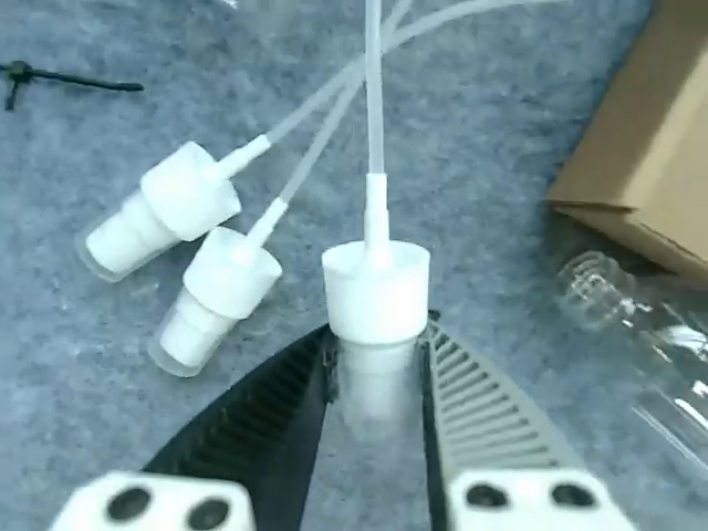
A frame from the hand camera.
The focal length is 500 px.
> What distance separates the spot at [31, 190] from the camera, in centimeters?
14.8 centimeters from the camera.
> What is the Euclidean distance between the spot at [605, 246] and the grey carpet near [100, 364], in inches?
Estimated: 6.3 inches.
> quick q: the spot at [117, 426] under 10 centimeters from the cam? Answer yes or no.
no
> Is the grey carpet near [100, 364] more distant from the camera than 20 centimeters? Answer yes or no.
no
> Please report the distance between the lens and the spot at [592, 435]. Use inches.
It's roughly 6.4 inches from the lens.
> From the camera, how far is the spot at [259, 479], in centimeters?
Its depth is about 8.3 centimeters.
